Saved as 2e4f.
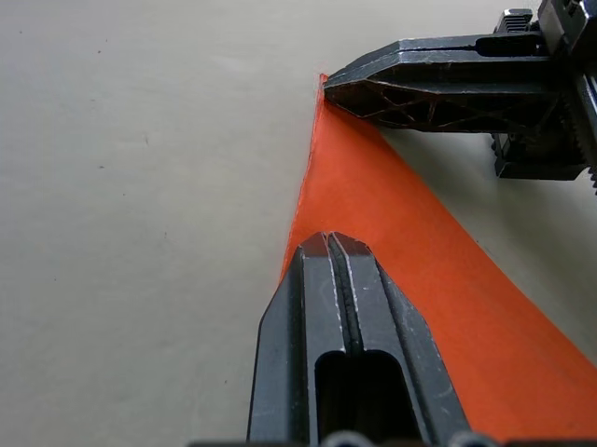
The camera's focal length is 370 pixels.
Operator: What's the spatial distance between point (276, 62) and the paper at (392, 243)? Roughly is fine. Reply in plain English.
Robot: The distance separating point (276, 62) and the paper at (392, 243) is roughly 9 centimetres.
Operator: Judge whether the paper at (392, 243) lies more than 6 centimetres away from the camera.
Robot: yep
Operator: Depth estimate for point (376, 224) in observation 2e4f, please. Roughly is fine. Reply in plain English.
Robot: Looking through the camera, point (376, 224) in observation 2e4f is about 11 centimetres away.
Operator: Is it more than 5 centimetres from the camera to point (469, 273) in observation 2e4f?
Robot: yep
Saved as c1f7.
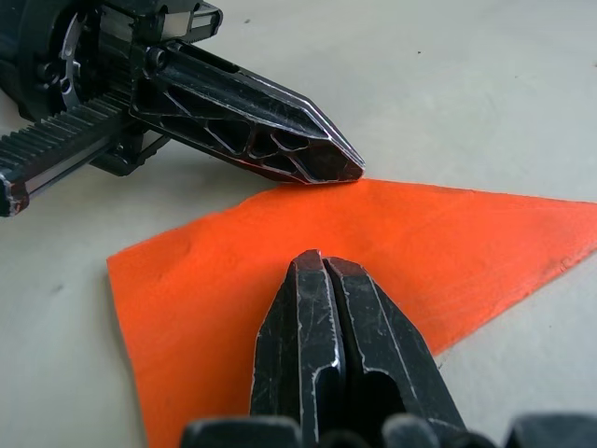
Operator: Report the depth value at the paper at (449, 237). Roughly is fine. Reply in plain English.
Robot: In camera coordinates, the paper at (449, 237) has a depth of 11 centimetres.
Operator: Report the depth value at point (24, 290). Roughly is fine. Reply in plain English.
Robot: Along the camera's viewing axis, point (24, 290) is 11 centimetres out.
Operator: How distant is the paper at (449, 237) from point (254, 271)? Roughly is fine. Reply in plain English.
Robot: Taking depth into account, point (254, 271) and the paper at (449, 237) are 6 centimetres apart.
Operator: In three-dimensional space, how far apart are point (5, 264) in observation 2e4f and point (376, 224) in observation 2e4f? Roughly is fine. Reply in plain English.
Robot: The segment joining point (5, 264) in observation 2e4f and point (376, 224) in observation 2e4f has a length of 10 centimetres.
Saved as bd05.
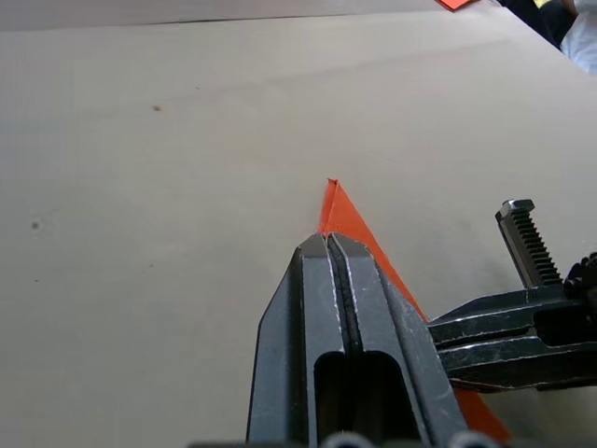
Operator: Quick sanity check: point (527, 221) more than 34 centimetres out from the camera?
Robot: nope
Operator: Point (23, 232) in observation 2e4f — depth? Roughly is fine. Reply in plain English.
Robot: The distance between the lens and point (23, 232) in observation 2e4f is 9 centimetres.
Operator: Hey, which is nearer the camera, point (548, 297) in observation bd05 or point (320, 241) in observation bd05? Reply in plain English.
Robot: In the depth comparison of point (548, 297) in observation bd05 and point (320, 241) in observation bd05, the closer one is point (320, 241) in observation bd05.
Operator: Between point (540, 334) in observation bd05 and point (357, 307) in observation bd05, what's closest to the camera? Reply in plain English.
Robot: Of point (540, 334) in observation bd05 and point (357, 307) in observation bd05, the one in front from the camera's view is point (357, 307) in observation bd05.
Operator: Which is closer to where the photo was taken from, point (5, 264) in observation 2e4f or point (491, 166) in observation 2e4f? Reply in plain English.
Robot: Depth-wise, of point (5, 264) in observation 2e4f and point (491, 166) in observation 2e4f, the nearer is point (5, 264) in observation 2e4f.
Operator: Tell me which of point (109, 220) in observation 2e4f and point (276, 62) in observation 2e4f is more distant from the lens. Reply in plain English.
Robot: Between point (109, 220) in observation 2e4f and point (276, 62) in observation 2e4f, the greater distance from the camera belongs to point (276, 62) in observation 2e4f.
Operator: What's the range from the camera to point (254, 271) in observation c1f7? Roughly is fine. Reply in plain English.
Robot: Relative to the camera, point (254, 271) in observation c1f7 sits at a depth of 11 centimetres.
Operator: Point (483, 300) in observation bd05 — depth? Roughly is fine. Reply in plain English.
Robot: Along the camera's viewing axis, point (483, 300) in observation bd05 is 13 centimetres out.
